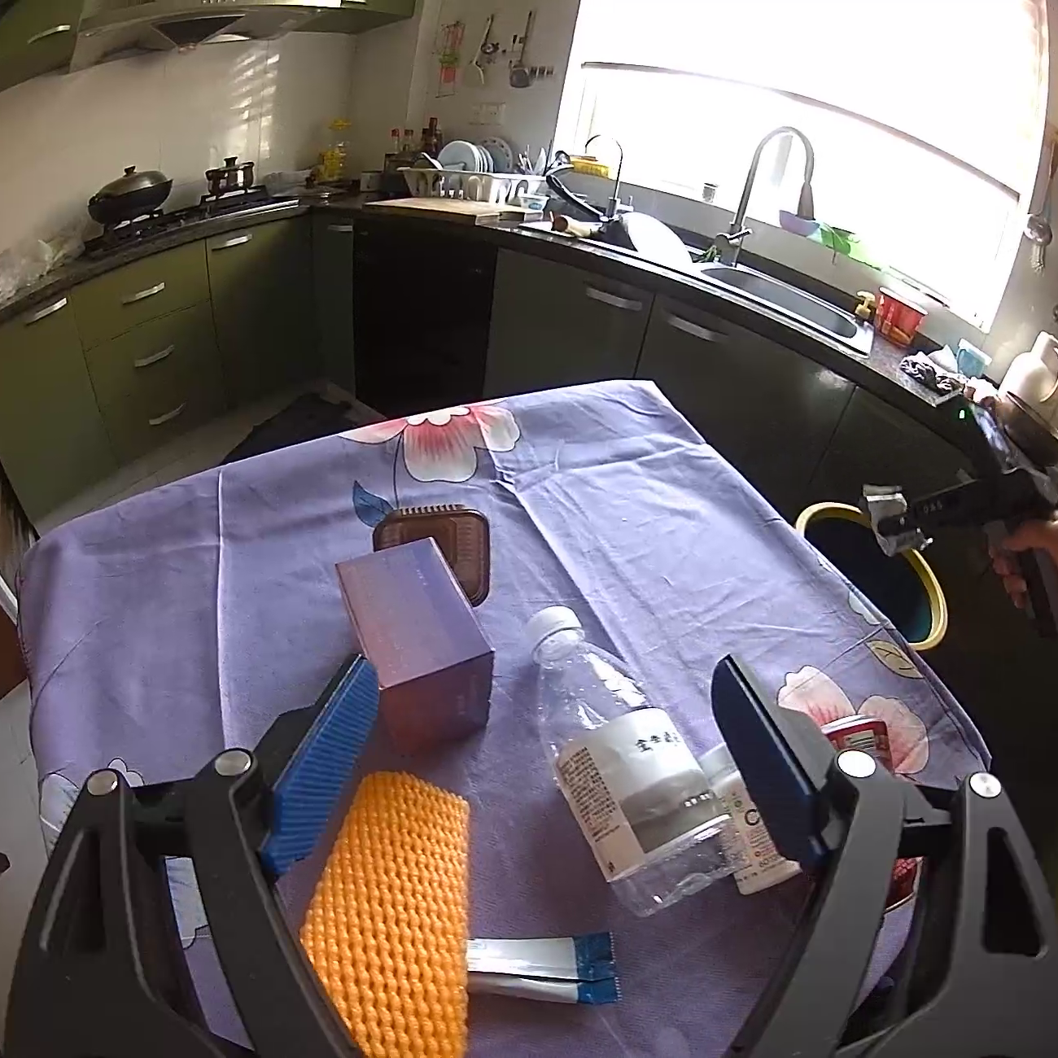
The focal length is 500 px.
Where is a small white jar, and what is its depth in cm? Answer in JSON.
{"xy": [743, 823], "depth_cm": 20.0}
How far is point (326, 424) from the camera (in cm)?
164.9
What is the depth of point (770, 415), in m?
0.83
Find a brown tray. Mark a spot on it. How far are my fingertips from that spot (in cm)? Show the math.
Where the fingertips would meet: at (541, 664), depth ≈ 13.1 cm
Brown tray: at (450, 530), depth ≈ 29.2 cm
Ahead = object depth − fingertip depth = 29.2 − 13.1 = 16.1 cm
Right of the fingertips ≈ -5.4 cm
Down from the fingertips ≈ -3.7 cm
Total distance = √(ahead² + right² + down²) = √(16.1² + (-5.4)² + (-3.7)²) = 17.4 cm
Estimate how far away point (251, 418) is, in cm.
159.1
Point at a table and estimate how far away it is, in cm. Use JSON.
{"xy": [238, 570], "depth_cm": 30.5}
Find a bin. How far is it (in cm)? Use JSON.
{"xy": [931, 602], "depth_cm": 47.8}
